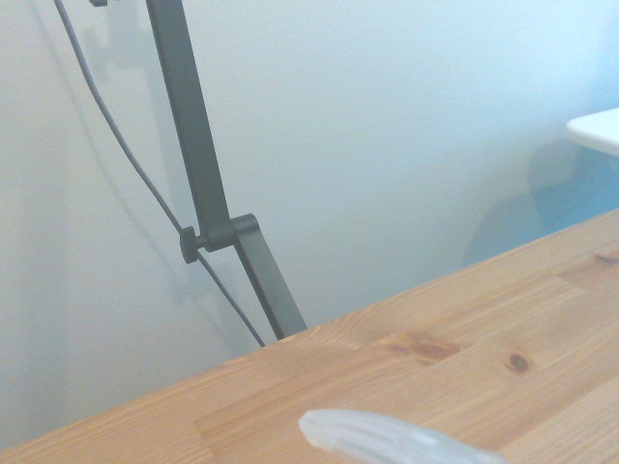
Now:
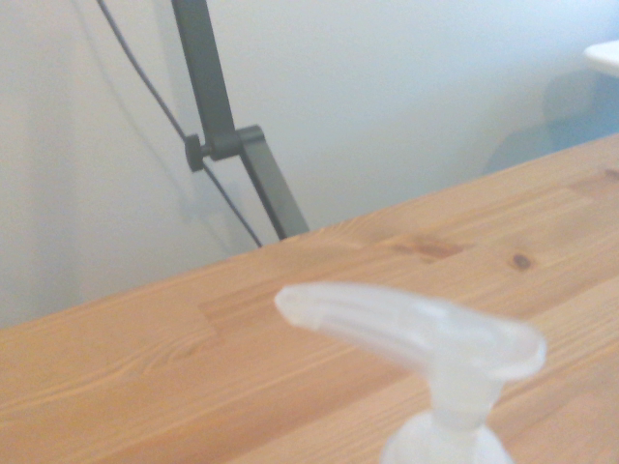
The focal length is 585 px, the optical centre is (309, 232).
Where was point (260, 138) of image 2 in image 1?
[255, 228]
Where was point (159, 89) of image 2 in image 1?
[152, 176]
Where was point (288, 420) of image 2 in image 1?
out of view
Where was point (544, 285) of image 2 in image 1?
[542, 390]
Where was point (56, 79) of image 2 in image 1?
[50, 171]
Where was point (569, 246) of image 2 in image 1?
[564, 343]
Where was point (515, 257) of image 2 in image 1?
[512, 358]
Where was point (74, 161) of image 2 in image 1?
[67, 249]
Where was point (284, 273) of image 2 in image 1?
[281, 380]
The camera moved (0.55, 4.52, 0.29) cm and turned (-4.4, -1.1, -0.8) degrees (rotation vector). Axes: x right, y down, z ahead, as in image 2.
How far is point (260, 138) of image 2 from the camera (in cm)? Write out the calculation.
In image 1: (255, 228)
Lens distortion: small
With the camera's turn undone = (255, 228) rotated by (4.4, 1.1, 0.8) degrees = (267, 182)
Disparity in y = 182 - 138 = 44 px
Pixels from centre = 182 - 232 = -50 px
Depth = (focal length * move down - pixels from centre * move ahead) / disparity = (585 * 4.52 - (-50) * 0.29) / 44 = (2644.2 - (-14.5)) / 44 = 2658.7 / 44 = 60.4 cm
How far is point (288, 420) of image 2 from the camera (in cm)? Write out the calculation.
In image 1: out of view, so can't triangulate
Depth ≈ 32.8 cm
